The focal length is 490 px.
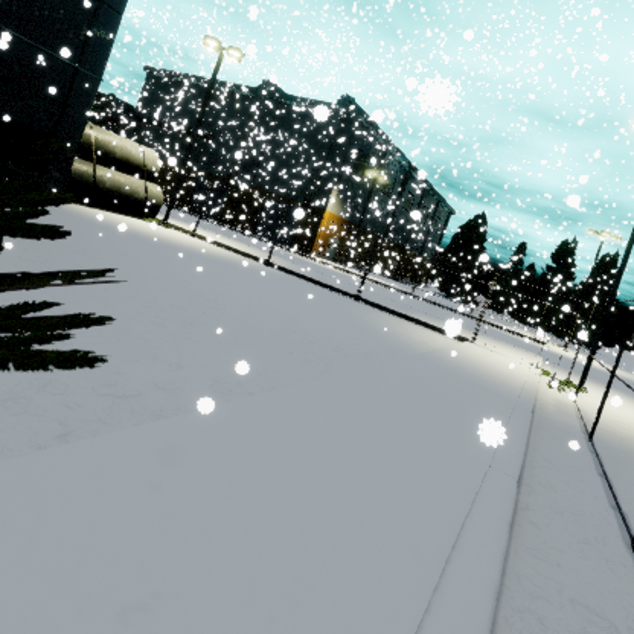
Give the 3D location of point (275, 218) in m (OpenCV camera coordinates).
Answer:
(-4.54, -10.91, 52.29)

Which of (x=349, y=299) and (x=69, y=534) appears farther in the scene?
(x=349, y=299)

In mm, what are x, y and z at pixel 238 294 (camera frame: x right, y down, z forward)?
(-2047, -653, 12914)

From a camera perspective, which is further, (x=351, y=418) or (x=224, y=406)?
(x=351, y=418)

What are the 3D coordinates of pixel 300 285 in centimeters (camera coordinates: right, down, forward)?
(-65, -139, 2019)

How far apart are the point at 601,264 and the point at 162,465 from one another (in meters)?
67.4

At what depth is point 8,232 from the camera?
3.99ft

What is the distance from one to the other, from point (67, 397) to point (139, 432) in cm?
98

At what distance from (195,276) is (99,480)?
10.5m

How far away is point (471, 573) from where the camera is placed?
12.0ft

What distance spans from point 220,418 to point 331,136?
46331mm

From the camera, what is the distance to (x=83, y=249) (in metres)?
11.8

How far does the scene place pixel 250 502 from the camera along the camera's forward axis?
12.1ft

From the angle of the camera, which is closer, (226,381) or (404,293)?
(226,381)

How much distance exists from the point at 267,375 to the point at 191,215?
49097mm

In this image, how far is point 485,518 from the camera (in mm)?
4577

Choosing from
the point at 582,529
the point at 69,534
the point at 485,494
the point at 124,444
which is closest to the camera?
the point at 69,534

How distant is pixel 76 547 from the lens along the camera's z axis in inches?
109

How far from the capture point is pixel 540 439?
881cm

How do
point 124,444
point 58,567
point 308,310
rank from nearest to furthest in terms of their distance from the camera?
point 58,567 → point 124,444 → point 308,310

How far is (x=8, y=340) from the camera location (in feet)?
2.80

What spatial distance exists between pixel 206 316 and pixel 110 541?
6698mm

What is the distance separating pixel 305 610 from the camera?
2.88m
